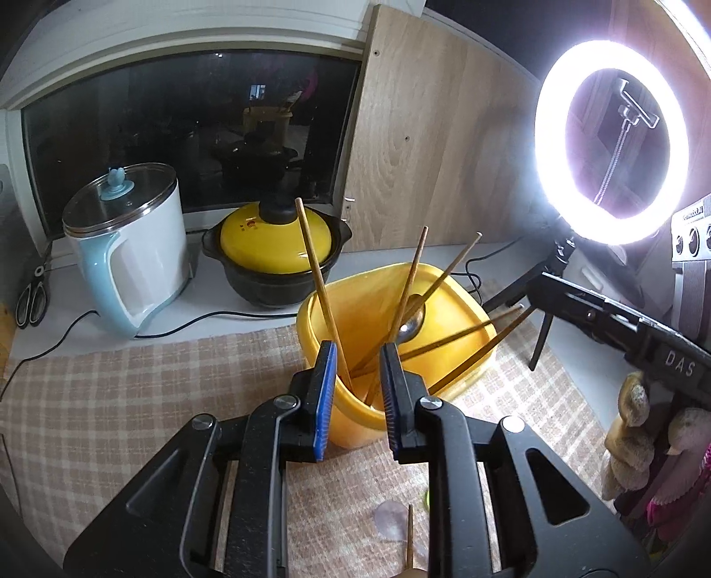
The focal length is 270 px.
<question>Is the yellow plastic container @ column 444, row 303 more remote from the camera than the yellow-lidded black pot @ column 276, row 253? Return JSON.</question>
<answer>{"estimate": false}</answer>
<question>Is the metal spoon @ column 414, row 322 more remote from the camera than the surface at column 385, row 152? Return JSON.</question>
<answer>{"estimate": false}</answer>
<question>Is the surface at column 566, row 307 more remote from the camera than the surface at column 237, row 404? Return JSON.</question>
<answer>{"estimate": false}</answer>
<question>Is the surface at column 472, row 375 more remote from the camera than the surface at column 573, row 146? Return JSON.</question>
<answer>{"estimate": false}</answer>
<question>Is the surface at column 473, row 333 more remote from the camera than the surface at column 490, row 447? Return JSON.</question>
<answer>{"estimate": true}</answer>
